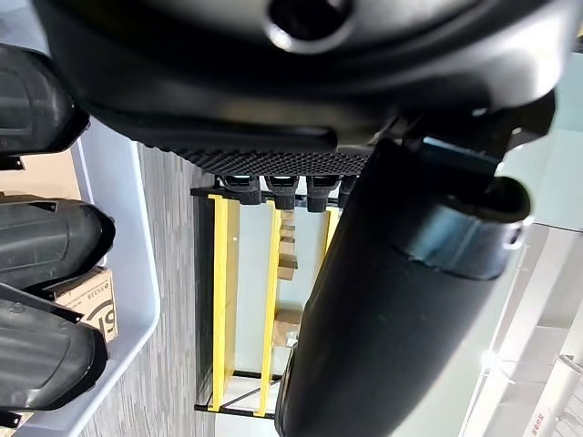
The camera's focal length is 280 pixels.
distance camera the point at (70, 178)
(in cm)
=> It's roughly 40.0cm from the lens.
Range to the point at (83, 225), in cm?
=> 41.7cm.
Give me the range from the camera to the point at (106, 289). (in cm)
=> 46.4cm, roughly.
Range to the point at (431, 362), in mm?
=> Maybe 65mm.
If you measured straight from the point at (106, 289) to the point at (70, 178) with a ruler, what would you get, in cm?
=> About 18.7cm apart.
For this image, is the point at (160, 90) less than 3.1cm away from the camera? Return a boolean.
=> false
